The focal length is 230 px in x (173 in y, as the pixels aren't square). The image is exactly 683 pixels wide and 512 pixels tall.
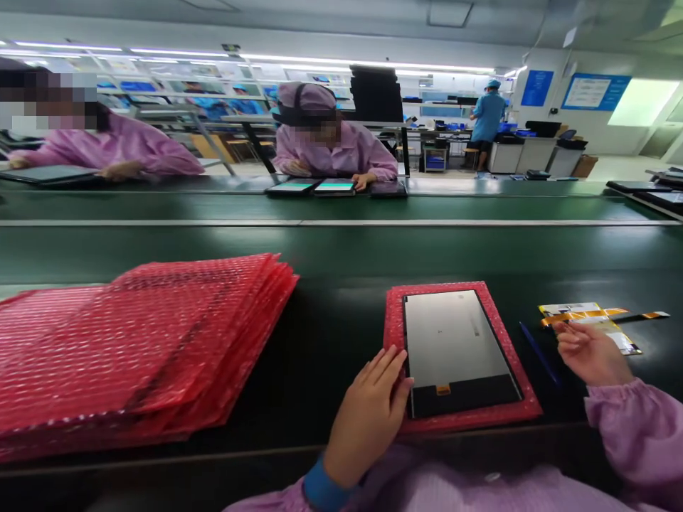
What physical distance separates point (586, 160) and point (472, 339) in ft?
15.578

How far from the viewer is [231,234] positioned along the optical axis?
1420 millimetres

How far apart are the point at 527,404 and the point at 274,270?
0.473m

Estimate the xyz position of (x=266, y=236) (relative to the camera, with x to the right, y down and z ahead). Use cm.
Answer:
(-33.1, -12.9, 138.6)

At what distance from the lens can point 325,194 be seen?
3.491 feet

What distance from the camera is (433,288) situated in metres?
0.439

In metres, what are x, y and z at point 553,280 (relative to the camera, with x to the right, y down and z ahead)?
(1.004, 0.167, 0.826)

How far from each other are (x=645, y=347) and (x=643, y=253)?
2.452 ft

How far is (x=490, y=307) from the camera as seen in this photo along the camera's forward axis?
356 millimetres

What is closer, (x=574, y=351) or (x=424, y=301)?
(x=574, y=351)

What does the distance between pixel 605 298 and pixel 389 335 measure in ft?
3.956

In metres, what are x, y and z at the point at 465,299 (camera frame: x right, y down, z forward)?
(0.225, 0.114, 0.389)

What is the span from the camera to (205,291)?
17.39 inches

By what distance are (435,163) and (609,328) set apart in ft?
12.575

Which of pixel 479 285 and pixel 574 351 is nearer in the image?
pixel 574 351

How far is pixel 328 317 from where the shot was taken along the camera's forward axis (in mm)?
1408

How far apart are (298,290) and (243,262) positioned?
0.983 m

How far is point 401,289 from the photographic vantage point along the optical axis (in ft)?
1.508

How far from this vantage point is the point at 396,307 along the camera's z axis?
1.394ft

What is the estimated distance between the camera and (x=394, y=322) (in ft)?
1.302
